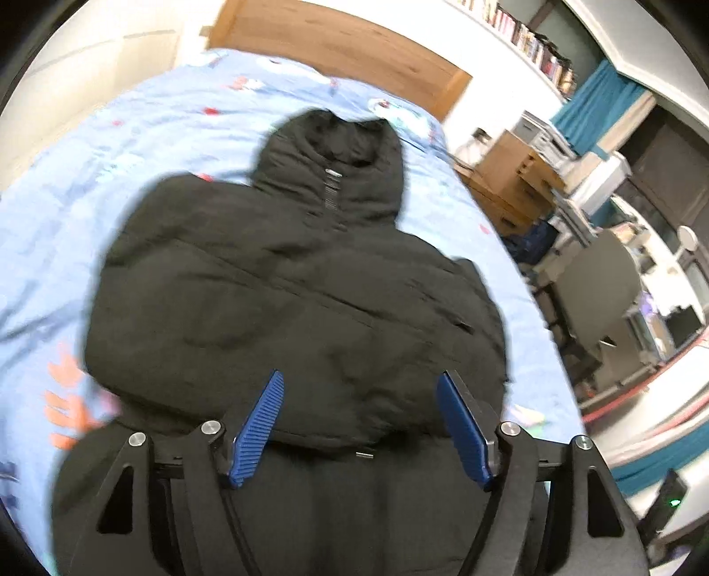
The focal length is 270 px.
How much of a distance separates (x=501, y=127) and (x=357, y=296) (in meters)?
2.024

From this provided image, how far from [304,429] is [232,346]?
8.0 centimetres

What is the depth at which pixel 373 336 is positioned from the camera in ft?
0.774

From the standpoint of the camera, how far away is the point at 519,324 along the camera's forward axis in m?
0.539

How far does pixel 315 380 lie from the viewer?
0.659ft

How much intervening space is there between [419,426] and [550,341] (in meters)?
0.580

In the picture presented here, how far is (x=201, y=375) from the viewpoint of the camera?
165 millimetres

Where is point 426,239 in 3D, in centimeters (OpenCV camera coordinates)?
(14.1, -13.5, 55.2)

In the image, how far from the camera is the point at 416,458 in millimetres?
224

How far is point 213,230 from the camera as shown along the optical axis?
0.741ft

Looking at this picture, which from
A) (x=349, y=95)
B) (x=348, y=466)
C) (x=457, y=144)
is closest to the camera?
(x=348, y=466)

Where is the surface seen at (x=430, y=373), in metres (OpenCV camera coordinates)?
(0.065, 0.063, 0.239)

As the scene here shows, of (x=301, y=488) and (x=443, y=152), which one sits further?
(x=443, y=152)

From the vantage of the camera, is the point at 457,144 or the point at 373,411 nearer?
the point at 373,411

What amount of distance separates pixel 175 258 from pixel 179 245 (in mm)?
14

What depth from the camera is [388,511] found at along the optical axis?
183 mm

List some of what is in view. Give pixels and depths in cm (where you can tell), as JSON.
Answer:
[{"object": "wooden headboard", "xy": [354, 48]}, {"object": "black hooded jacket", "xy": [292, 301], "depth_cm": 22.4}]

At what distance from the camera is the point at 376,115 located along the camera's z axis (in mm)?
1009
